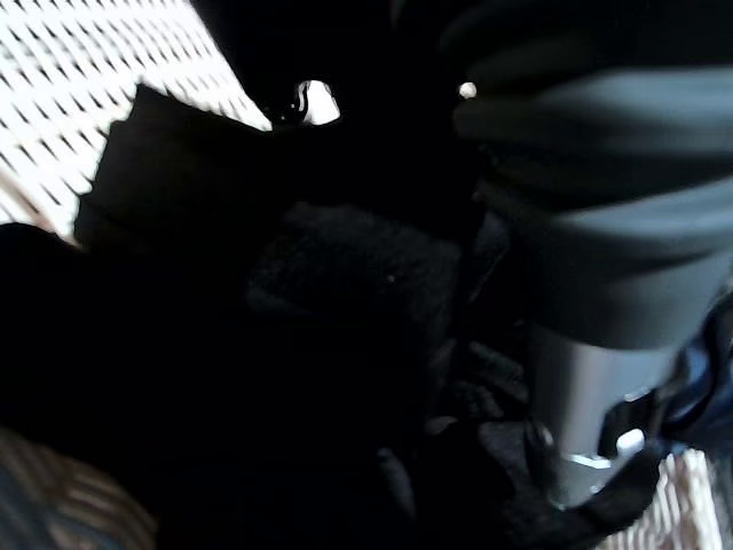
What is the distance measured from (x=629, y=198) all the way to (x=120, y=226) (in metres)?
0.14

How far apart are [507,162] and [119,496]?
13.1 cm

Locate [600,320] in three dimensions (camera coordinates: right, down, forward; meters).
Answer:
(0.038, 0.004, 0.061)

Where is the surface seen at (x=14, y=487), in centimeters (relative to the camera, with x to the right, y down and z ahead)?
(-9.3, 4.9, 9.0)

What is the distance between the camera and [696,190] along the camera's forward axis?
0.05 m

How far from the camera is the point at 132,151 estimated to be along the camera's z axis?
0.12 m

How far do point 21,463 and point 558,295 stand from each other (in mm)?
135

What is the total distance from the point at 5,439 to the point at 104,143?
9.2 centimetres

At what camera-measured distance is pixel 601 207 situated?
0.05 metres

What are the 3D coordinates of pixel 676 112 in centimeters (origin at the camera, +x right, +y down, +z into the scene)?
(3.7, -2.3, 4.4)

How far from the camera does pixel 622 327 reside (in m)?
0.06

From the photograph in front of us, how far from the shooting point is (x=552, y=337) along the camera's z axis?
0.239 ft

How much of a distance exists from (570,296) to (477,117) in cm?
3.7

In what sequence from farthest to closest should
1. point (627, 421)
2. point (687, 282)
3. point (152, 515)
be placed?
point (152, 515) → point (627, 421) → point (687, 282)

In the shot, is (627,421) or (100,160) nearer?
(627,421)

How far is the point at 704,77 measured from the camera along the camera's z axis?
0.04 m

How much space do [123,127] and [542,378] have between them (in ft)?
0.48

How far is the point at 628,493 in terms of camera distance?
11.2cm

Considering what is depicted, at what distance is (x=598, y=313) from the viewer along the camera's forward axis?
0.06 metres

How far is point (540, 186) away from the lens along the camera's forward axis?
0.06m

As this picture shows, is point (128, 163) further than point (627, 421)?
Yes

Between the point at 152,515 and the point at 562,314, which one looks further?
the point at 152,515

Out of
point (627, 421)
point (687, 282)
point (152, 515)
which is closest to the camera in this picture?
point (687, 282)
